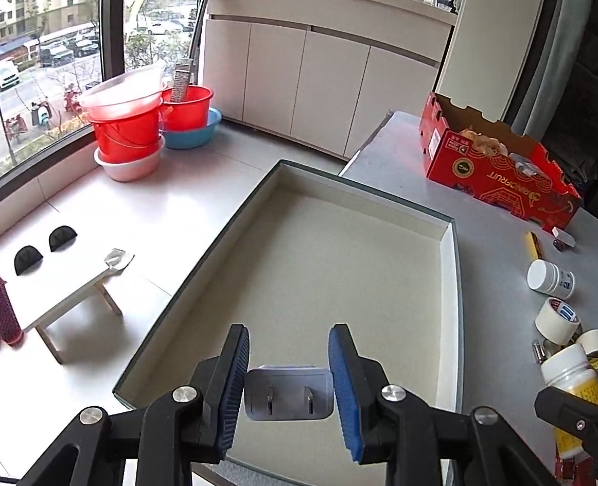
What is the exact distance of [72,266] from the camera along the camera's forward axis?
0.626 m

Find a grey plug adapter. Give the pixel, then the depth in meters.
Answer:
(287, 392), 0.106 meters

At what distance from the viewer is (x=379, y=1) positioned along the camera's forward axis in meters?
0.912

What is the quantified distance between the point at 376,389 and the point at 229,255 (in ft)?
0.677

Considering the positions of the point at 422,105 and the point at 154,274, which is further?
the point at 422,105

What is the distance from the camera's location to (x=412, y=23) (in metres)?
0.921

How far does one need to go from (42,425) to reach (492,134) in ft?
4.105

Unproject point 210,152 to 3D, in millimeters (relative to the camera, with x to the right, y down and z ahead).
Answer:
(-415, -434, 1421)

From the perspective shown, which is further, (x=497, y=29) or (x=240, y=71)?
(x=240, y=71)

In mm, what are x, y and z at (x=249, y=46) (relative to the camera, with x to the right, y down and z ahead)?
(-222, -929, 1270)

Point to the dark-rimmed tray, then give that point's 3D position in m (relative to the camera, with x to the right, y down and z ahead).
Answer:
(449, 294), at (0.137, 0.046, 0.262)

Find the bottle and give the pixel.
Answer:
(570,379)

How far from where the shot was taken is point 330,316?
24.3 centimetres

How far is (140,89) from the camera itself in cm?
96.8

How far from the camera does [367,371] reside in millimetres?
89

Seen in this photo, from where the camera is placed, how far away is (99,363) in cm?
64.9

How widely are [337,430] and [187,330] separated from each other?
125mm

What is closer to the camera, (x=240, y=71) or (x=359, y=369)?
(x=359, y=369)

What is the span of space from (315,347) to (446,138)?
352mm

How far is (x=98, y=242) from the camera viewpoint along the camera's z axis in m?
0.931
